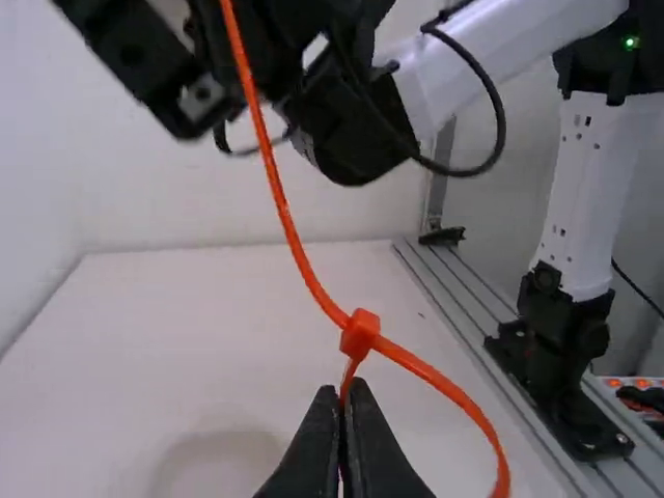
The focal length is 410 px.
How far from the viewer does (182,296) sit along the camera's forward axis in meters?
0.728

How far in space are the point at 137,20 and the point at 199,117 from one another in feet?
0.129

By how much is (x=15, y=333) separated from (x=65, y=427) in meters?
0.260

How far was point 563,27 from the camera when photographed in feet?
0.910

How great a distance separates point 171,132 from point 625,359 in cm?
142.3

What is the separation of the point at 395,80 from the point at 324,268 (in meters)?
0.615

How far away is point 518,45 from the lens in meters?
0.272

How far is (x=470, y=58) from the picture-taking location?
26.0cm

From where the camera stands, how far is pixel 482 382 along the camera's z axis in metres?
0.554

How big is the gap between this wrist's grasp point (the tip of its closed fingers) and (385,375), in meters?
0.493

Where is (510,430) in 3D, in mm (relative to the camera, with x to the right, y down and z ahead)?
(203, 211, 480)

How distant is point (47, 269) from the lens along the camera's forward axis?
73.5 cm

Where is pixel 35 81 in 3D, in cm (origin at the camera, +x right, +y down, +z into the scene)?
(-54.8, -30.8, 72.1)

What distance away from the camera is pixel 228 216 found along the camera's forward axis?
2.963 ft

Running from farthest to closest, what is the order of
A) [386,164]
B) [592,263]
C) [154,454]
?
[154,454], [592,263], [386,164]

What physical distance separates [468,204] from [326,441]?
37.29 inches

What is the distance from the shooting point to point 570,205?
38.4cm

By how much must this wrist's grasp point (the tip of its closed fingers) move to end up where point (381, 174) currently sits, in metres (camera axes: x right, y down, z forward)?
(0.025, -0.084, 0.162)

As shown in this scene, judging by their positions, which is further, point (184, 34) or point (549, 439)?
point (549, 439)

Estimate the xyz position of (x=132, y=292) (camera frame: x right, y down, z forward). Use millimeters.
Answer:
(-380, 71, 733)

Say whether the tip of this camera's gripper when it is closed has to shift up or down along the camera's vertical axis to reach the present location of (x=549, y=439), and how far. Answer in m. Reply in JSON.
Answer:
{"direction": "down", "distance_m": 0.174}

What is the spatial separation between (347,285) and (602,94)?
531 mm

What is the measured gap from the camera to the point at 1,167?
2.062 ft

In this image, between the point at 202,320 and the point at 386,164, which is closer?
the point at 386,164

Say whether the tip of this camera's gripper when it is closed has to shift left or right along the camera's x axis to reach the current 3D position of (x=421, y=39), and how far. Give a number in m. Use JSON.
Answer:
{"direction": "right", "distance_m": 0.052}

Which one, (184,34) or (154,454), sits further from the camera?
(154,454)

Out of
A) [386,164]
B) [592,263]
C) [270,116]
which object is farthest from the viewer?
[270,116]
